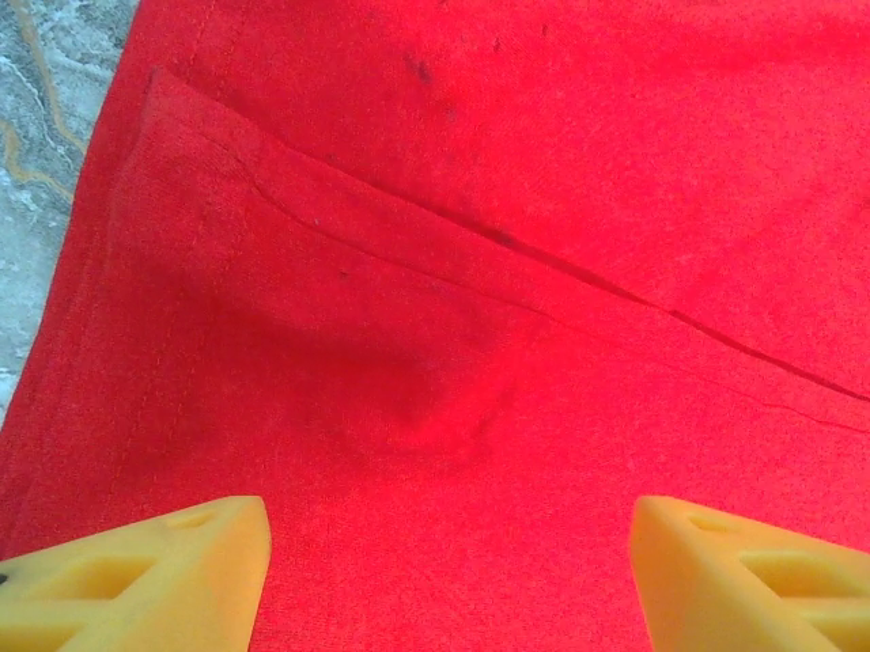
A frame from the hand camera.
### What distance is the red cloth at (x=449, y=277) from the camera at?
That's 0.133 meters.

